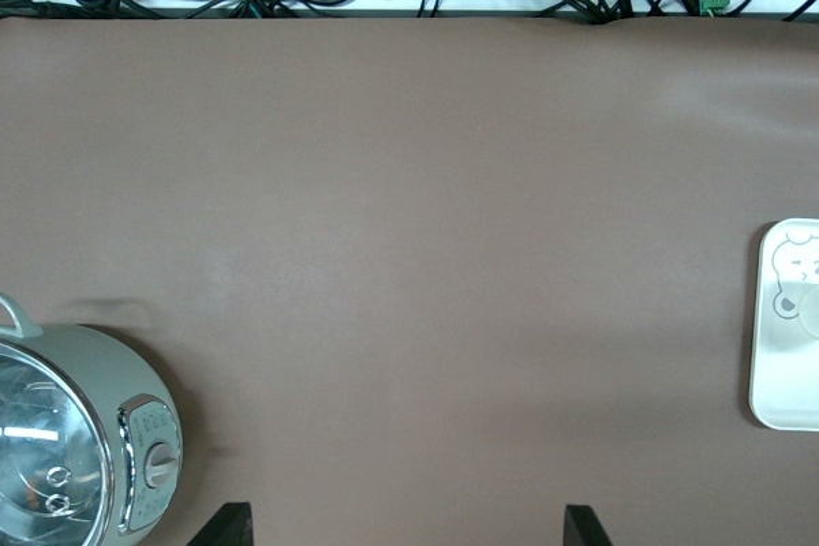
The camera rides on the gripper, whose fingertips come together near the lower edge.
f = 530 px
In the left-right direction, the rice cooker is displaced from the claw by 275 millimetres to the left.
